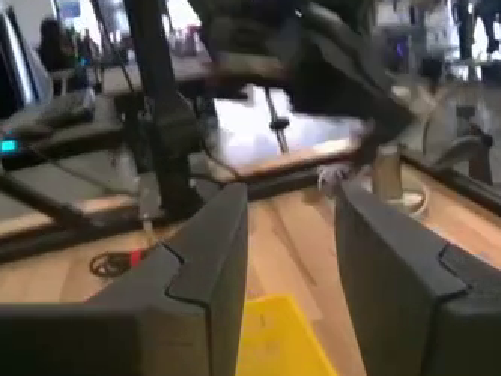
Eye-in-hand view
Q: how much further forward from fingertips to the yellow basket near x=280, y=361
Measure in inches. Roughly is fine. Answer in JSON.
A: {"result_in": 8}
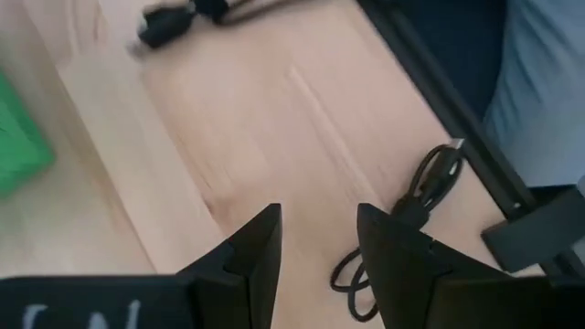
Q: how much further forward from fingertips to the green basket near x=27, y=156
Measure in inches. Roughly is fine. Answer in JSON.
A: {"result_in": 2}
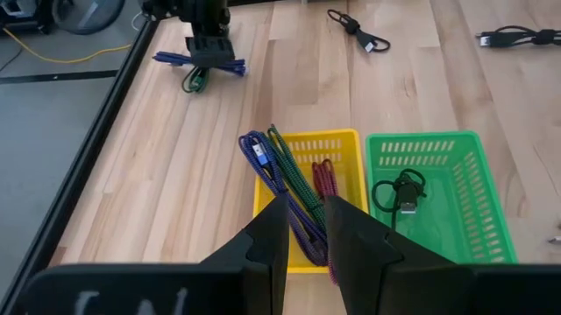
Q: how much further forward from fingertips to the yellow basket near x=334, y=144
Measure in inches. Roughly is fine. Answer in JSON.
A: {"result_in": 9}
